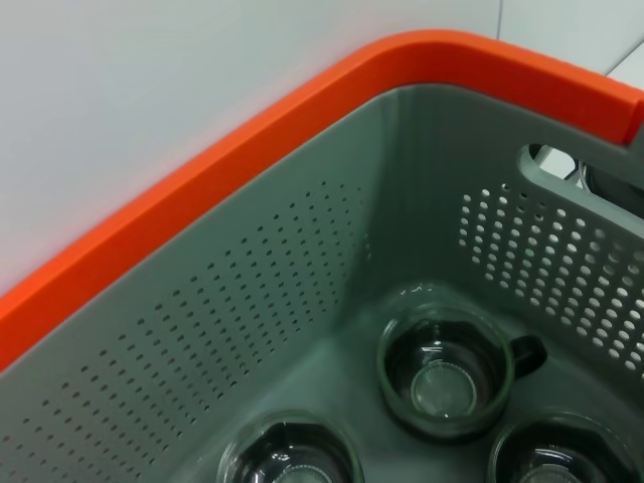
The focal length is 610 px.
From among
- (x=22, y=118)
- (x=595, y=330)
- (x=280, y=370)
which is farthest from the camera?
(x=280, y=370)

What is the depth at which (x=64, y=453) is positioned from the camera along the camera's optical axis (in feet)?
0.951

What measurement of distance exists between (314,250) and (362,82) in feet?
0.320

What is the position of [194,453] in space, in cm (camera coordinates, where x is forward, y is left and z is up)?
(37.3, 7.3, -12.6)

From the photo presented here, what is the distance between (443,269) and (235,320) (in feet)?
0.481

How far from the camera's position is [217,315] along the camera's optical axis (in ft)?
1.027

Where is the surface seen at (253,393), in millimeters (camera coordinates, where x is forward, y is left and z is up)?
(384, 39, -93)

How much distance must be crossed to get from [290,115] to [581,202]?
0.145 m

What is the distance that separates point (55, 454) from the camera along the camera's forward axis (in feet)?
0.937

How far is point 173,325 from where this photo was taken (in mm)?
294

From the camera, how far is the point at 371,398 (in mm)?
382

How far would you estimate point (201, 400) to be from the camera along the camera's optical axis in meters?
0.348

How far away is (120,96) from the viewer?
222 millimetres

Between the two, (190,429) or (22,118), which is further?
(190,429)

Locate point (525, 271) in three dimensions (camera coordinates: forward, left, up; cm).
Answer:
(35.0, -11.9, -1.5)

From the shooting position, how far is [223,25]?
23.4 centimetres

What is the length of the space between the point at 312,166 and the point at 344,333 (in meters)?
0.151

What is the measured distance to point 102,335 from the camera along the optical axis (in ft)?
0.866

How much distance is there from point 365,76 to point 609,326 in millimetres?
185

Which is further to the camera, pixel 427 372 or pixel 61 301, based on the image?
pixel 427 372

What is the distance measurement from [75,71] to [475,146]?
190 millimetres

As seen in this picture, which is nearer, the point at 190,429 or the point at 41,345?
the point at 41,345

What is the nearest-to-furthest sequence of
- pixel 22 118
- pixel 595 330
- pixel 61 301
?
pixel 22 118 → pixel 61 301 → pixel 595 330
